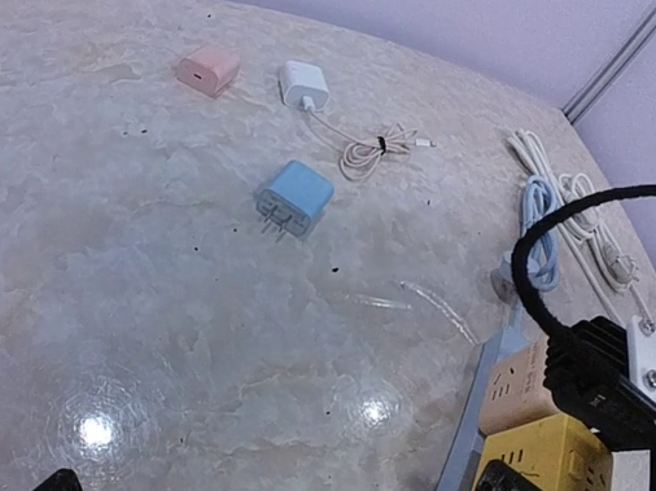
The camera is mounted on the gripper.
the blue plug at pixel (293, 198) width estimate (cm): 4.4
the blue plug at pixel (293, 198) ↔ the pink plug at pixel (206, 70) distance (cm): 15.3
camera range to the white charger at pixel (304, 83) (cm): 40.6
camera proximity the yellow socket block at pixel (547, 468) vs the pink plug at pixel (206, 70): yellow socket block
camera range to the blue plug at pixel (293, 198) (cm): 32.1
